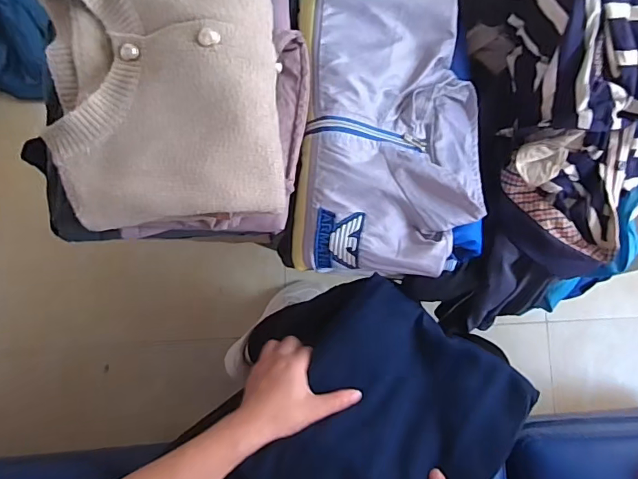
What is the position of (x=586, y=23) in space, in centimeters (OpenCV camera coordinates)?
(27.5, -21.9, 48.3)

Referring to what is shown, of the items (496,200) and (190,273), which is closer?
(496,200)

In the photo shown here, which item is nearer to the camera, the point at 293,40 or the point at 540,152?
the point at 293,40

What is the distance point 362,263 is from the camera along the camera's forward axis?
475mm

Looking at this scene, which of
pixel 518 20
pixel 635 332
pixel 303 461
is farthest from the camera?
pixel 635 332

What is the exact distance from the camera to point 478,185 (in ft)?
1.734

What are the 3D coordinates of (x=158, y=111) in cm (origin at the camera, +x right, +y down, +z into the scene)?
(-12.9, -10.2, 40.4)

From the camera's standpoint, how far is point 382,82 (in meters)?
0.515

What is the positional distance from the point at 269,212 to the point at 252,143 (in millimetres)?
60

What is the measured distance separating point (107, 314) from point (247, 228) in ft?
2.291

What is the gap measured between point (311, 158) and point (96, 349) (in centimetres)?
76.1

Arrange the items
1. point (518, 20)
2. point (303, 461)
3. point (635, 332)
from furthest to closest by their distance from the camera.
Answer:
point (635, 332)
point (518, 20)
point (303, 461)

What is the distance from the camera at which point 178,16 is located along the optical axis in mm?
424

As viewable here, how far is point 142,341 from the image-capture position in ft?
3.369

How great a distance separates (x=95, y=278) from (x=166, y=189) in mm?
762

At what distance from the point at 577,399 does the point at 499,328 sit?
248 millimetres

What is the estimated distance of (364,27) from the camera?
51.6cm

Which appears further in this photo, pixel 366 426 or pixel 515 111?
pixel 515 111

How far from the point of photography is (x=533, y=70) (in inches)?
20.99

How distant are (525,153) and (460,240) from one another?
146mm

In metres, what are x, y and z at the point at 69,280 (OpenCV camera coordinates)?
(-0.535, 0.093, 1.044)

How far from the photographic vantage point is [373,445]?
0.475 meters

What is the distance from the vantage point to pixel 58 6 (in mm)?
444
